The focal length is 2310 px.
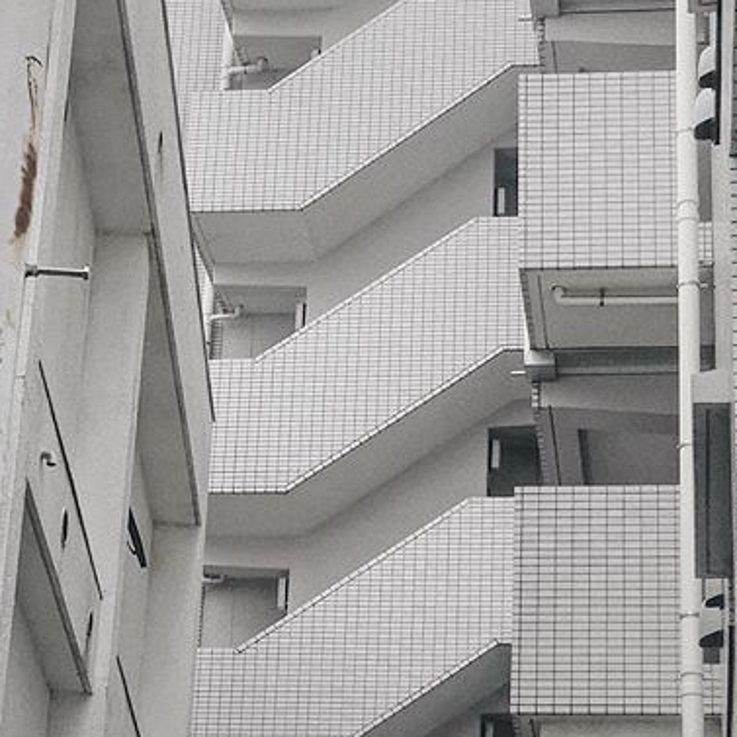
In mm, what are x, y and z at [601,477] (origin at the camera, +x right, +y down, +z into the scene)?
(1962, 923, 19430)

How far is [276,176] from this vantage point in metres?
24.8

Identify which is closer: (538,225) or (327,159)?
(538,225)

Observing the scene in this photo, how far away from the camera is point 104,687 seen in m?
13.5

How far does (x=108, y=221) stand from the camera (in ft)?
47.1

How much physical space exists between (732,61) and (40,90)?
5.61 meters

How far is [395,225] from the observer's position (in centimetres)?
2582

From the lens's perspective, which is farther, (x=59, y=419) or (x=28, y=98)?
(x=59, y=419)

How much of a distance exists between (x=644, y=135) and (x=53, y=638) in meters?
6.28

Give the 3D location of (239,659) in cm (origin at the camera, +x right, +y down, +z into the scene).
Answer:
(-122, 275, 2172)

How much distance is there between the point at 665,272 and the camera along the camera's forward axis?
1630cm

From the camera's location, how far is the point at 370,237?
84.7 feet

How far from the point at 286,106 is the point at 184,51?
362 centimetres

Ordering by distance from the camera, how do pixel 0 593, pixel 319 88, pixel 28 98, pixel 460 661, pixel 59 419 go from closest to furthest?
pixel 28 98, pixel 0 593, pixel 59 419, pixel 460 661, pixel 319 88

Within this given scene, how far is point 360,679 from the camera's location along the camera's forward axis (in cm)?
2165

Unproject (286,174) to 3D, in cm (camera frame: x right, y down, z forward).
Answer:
(-88, -208, 2482)

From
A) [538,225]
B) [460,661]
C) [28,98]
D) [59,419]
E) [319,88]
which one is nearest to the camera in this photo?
[28,98]

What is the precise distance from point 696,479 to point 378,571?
10.1 m

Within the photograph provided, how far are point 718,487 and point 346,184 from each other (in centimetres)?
1350

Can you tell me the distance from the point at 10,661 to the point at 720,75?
470 centimetres

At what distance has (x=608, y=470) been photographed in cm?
1941

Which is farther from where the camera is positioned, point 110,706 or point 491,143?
point 491,143

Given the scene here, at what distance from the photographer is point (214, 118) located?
25.2 m
